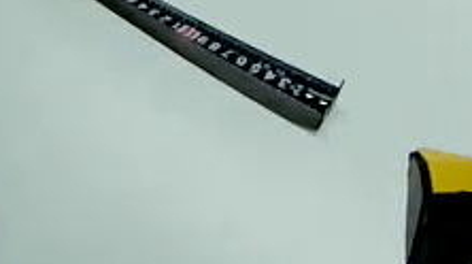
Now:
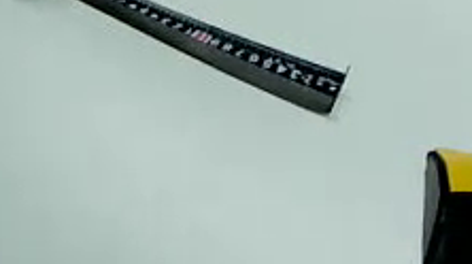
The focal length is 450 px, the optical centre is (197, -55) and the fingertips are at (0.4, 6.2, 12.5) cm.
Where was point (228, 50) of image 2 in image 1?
[215, 49]
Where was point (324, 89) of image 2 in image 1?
[313, 103]
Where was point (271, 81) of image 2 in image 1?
[257, 89]
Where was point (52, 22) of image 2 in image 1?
[42, 5]
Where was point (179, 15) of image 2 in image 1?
[168, 7]
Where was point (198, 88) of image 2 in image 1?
[185, 88]
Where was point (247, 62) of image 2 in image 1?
[234, 65]
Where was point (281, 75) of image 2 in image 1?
[268, 83]
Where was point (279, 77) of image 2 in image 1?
[266, 85]
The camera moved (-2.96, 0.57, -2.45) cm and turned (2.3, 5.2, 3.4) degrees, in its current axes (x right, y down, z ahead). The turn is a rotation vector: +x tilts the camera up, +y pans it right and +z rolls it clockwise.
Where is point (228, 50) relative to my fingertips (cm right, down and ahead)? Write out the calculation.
In image 1: (215, 49)
Lens distortion: small
Without the rotation = (215, 49) rotated by (-2.3, -5.2, -3.4) degrees = (181, 68)
Parallax in x = 181 - 228 = -47 px
Pixels from centre = 181 - 197 = -16 px
Depth = (focal length × move right - pixels from centre × move ahead) / parallax = (450 × (-2.96) - (-16) × (-2.45)) / (-47) = (-1332 - 39.2) / (-47) = -1371.2 / (-47) = 29.2 cm
Right of the camera = (x - centre x) × depth / focal length = (228 - 197) × 29.2 / 450 = 2.0 cm
Down from the camera = (y - centre y) × depth / focal length = (50 - (-55)) × 29.2 / 450 = 6.8 cm
From the fingertips = (right, down, depth) - fingertips = (2.0, 6.8, 29.2) - (0.4, 6.2, 12.5) = (1.6, 0.6, 16.7) cm
Is that point where the fingertips would close? no
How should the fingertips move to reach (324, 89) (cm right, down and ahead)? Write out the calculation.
In image 1: (313, 103)
Lens distortion: noticeable, but triangulation still works here
Without the rotation = (313, 103) rotated by (-2.3, -5.2, -3.4) degrees = (281, 114)
Parallax in x = 281 - 324 = -43 px
Pixels from centre = 281 - 197 = 84 px
Depth = (focal length × move right - pixels from centre × move ahead) / parallax = (450 × (-2.96) - 84 × (-2.45)) / (-43) = (-1332 - (-205.8)) / (-43) = -1126.2 / (-43) = 26.2 cm
Right of the camera ≈ 7.9 cm
Down from the camera ≈ 9.0 cm
From the fingertips = (right, down, depth) - fingertips = (7.9, 9.0, 26.2) - (0.4, 6.2, 12.5) = (7.5, 2.8, 13.7) cm
Is that point where the fingertips would close? no
